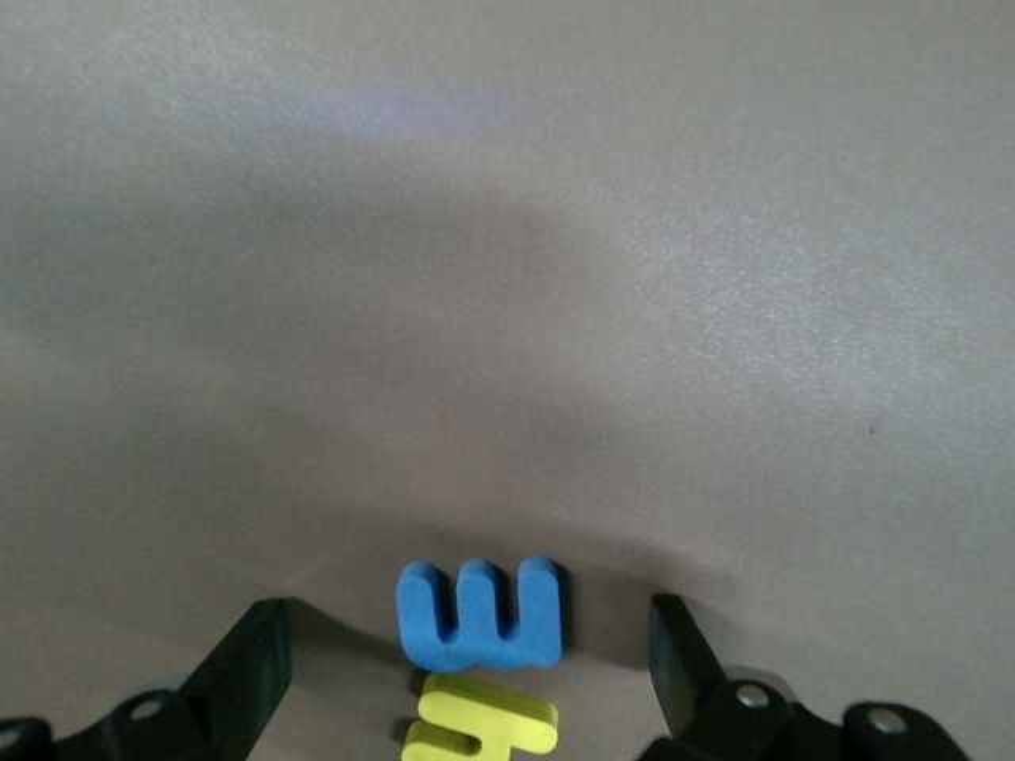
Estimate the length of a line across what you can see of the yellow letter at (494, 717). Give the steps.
Physical span ~ 3.2 cm
Edges: (419, 717), (557, 717)
Span in the image = 557 - 419 = 138 px
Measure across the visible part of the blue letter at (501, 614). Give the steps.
Physical span ~ 3.8 cm
Edges: (398, 619), (564, 612)
Span in the image = sqrt((564 - 398)**2 + (619 - 612)**2) = 166 px
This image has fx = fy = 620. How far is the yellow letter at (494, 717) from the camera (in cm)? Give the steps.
Depth = focal length * physical span / span in the image = 620 * 3.2 / 138 = 14.4 cm
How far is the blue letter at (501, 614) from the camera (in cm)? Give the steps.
Depth = focal length * physical span / span in the image = 620 * 3.8 / 166 = 14.2 cm
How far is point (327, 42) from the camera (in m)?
0.12
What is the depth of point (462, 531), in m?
0.14
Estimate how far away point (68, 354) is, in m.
0.14
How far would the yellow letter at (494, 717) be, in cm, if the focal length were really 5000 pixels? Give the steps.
Depth = focal length * physical span / span in the image = 5000 * 3.2 / 138 = 115.9 cm
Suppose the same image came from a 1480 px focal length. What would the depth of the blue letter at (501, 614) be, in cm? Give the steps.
Depth = focal length * physical span / span in the image = 1480 * 3.8 / 166 = 33.9 cm
